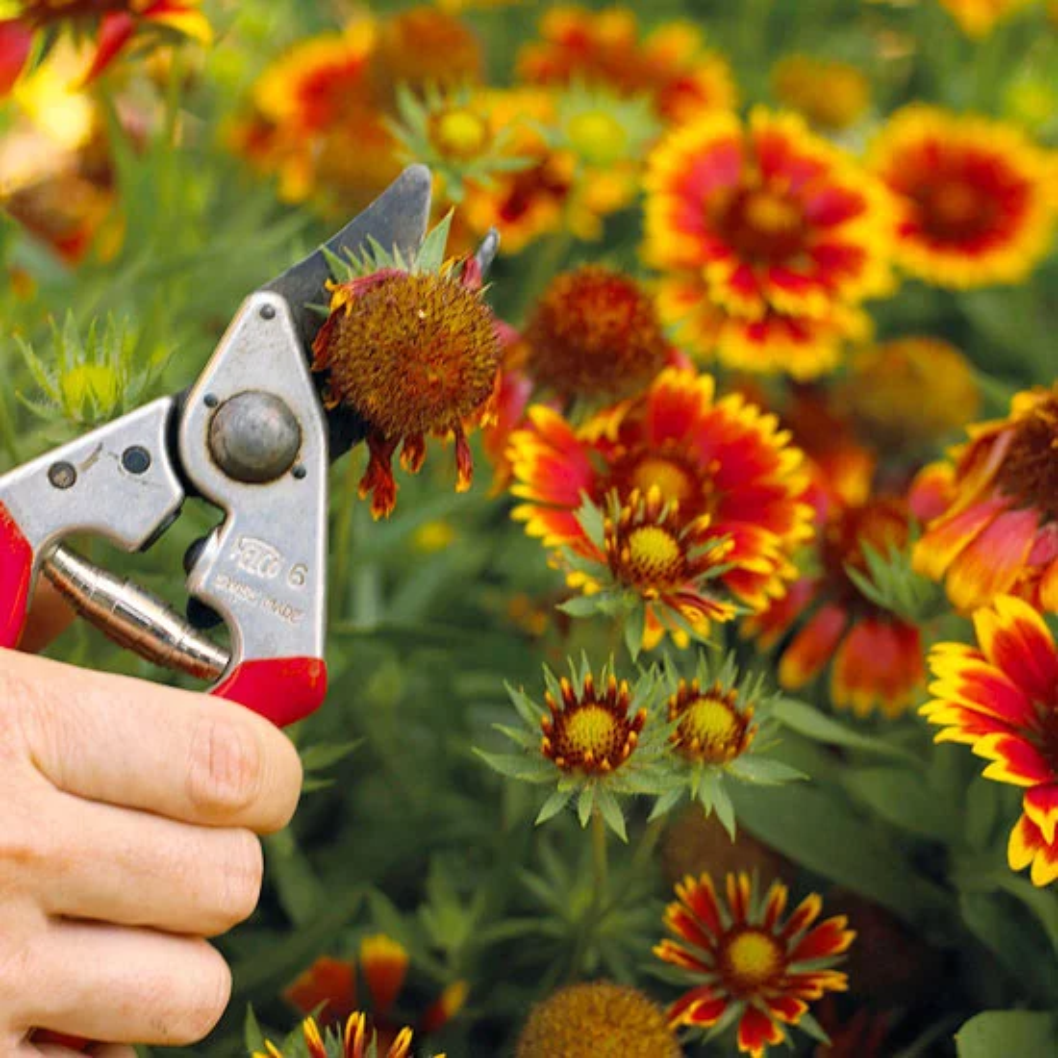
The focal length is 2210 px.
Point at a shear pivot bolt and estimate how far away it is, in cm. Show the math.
Position in the image: (254, 437)
Edges: (224, 403), (285, 472)
Size in the image = sqrt((285 - 224)**2 + (472 - 403)**2) = 92 px
Real size ~ 1.5 cm
Distance from the camera = focal length * real size / size in the image = 2210 * 1.5 / 92 = 36.0 cm
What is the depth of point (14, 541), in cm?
34.5
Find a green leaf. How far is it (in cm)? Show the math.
Position in the image: (837, 845)
Edges: (730, 785), (947, 910)
Size in the image = sqrt((947 - 730)**2 + (910 - 785)**2) = 250 px
Real size ~ 4.9 cm
Distance from the camera = focal length * real size / size in the image = 2210 * 4.9 / 250 = 43.3 cm
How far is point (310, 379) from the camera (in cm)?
35.8
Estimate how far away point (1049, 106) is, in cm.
63.3
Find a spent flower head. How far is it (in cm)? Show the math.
Position in the image: (408, 356)
Edges: (393, 506), (428, 237)
Size in the image = sqrt((428 - 393)**2 + (506 - 237)**2) = 271 px
Real size ~ 4.3 cm
Distance from the camera = focal length * real size / size in the image = 2210 * 4.3 / 271 = 35.1 cm
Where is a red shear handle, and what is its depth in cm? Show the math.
Position in the image: (277, 687)
Edges: (212, 691), (326, 685)
Size in the image = sqrt((326 - 212)**2 + (691 - 685)**2) = 114 px
Real size ~ 1.8 cm
Distance from the camera = focal length * real size / size in the image = 2210 * 1.8 / 114 = 34.9 cm
